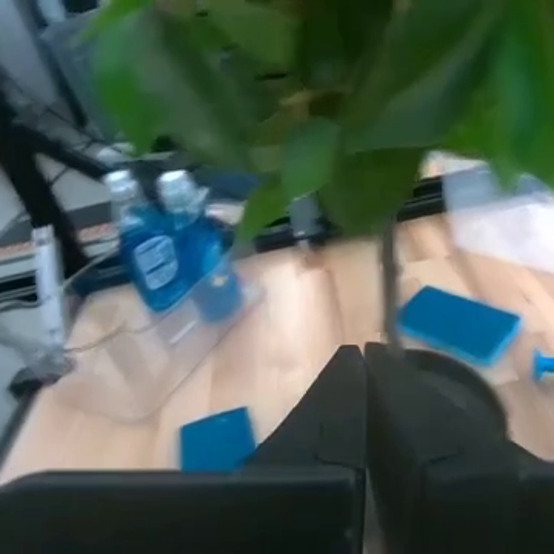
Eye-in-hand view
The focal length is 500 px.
(1) Sweeping a vertical line from the image's left edge toward its right, would it reach the blue sponge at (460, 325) before the blue bottle at (150, 248)?
Solution: No
(2) If the wrist camera were aimed at the blue bottle at (150, 248), which way should it pan to aim at the blue sponge, right or left?
Solution: Right
